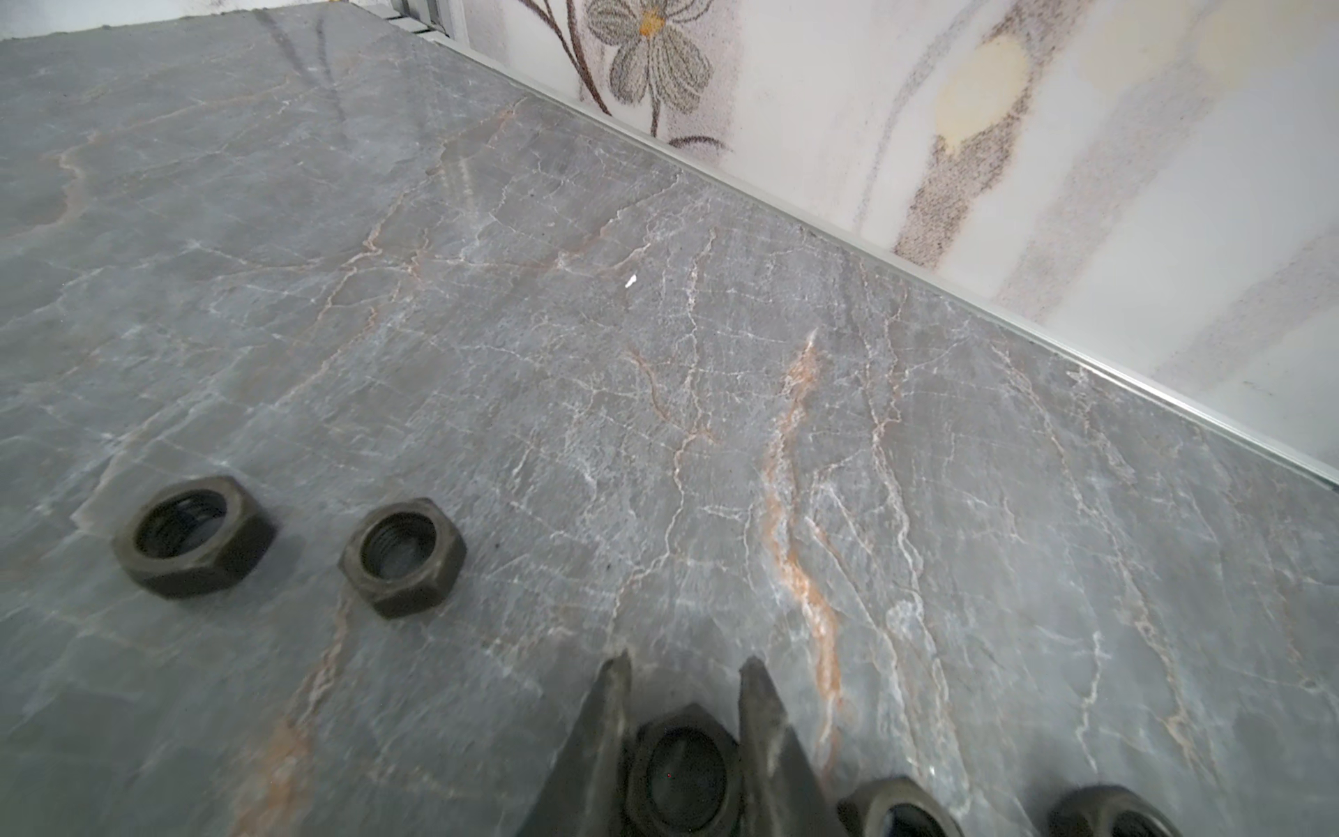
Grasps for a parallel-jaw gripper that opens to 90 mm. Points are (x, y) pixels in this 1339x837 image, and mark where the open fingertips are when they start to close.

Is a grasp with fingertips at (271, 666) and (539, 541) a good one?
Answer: Yes

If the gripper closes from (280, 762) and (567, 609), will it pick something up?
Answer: No

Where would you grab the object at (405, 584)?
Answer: [[308, 640], [497, 504]]

